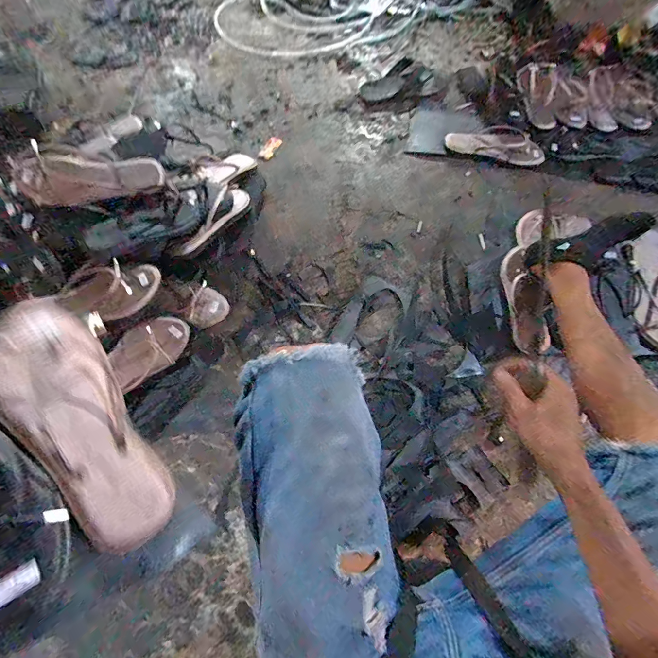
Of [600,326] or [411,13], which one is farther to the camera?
[411,13]

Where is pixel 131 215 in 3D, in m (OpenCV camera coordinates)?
(-0.357, -0.205, 0.652)

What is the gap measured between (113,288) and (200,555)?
0.481m

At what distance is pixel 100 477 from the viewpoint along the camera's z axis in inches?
11.93

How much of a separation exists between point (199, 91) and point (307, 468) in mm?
1122

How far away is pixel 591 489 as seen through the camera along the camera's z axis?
38.6 centimetres

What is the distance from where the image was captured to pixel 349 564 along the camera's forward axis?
12.84 inches

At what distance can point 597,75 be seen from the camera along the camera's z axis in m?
1.022

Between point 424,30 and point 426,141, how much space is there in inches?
20.15

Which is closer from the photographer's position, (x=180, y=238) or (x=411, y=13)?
(x=180, y=238)

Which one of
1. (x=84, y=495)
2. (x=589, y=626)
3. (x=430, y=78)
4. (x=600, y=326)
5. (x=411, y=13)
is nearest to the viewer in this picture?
(x=84, y=495)

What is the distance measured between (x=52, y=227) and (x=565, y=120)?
4.099 feet

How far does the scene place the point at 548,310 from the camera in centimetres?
71.0

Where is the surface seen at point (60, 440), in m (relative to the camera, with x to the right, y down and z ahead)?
(-0.224, 0.093, 0.301)

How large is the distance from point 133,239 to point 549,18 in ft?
4.620

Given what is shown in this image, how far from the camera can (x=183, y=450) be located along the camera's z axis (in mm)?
666

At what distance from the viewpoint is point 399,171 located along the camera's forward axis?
0.921 m

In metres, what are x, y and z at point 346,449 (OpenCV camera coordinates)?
(0.016, 0.111, 0.333)

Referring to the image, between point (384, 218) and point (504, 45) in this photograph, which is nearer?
point (384, 218)

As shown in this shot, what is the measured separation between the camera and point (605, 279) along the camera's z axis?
73.2 cm

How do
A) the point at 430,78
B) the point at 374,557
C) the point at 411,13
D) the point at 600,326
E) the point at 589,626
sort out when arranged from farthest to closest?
the point at 411,13 > the point at 430,78 > the point at 600,326 > the point at 589,626 > the point at 374,557

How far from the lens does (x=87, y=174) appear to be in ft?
2.091

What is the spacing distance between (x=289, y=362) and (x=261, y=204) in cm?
62.3
